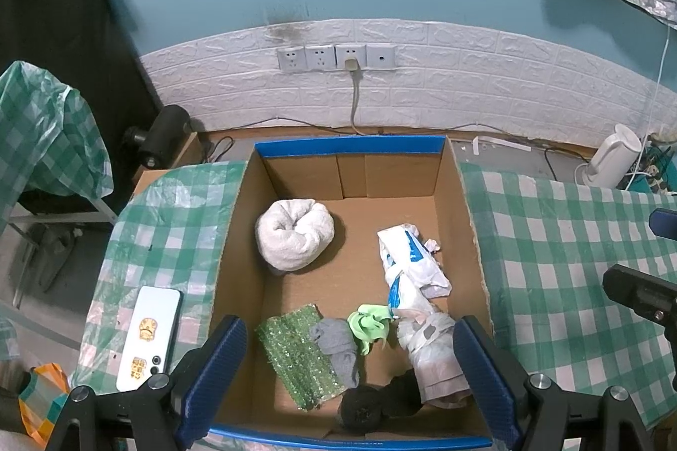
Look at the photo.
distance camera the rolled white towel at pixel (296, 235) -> 32.1 centimeters
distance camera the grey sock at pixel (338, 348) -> 28.1 centimeters
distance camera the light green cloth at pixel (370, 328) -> 28.7 centimeters
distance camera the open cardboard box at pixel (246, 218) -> 31.3 centimeters
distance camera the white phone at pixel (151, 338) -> 32.5 centimeters
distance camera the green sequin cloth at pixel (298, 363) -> 29.0 centimeters
